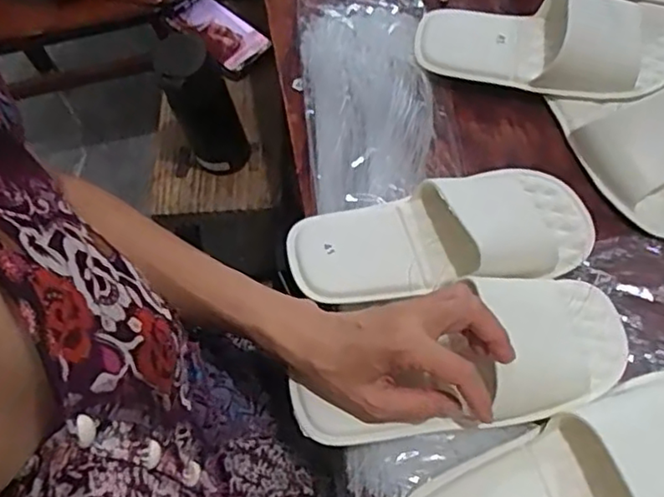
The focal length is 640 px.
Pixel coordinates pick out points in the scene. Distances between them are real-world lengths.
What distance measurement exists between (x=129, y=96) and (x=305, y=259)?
123.3 cm

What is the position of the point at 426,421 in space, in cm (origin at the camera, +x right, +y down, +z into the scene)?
(6.5, 12.0, 43.8)

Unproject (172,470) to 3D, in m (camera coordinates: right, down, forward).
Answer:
(-0.081, 0.113, 0.329)

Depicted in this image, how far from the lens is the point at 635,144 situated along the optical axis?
0.518 metres

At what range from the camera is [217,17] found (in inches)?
36.68

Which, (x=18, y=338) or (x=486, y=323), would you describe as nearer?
(x=18, y=338)

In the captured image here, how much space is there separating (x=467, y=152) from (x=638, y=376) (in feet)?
0.788

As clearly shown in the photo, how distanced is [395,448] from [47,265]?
0.895 ft

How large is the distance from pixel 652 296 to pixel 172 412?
0.377 m

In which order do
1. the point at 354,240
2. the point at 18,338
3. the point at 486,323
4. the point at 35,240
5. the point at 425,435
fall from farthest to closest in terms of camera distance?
the point at 354,240 → the point at 425,435 → the point at 486,323 → the point at 35,240 → the point at 18,338

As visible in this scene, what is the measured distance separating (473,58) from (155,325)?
1.374 feet

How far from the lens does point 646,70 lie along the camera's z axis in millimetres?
569

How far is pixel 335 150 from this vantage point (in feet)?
1.858

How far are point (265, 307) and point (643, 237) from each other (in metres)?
0.315

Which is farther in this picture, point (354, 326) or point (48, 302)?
point (354, 326)

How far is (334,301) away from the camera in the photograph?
1.563 ft

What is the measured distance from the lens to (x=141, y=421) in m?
0.292

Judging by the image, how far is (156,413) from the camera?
0.303 metres

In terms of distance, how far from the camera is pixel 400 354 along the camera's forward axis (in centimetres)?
39.3

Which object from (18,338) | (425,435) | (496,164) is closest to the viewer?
(18,338)

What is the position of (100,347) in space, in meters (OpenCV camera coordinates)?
(-0.098, 0.042, 0.276)

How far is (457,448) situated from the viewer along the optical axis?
1.448 ft

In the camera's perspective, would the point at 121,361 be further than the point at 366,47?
No
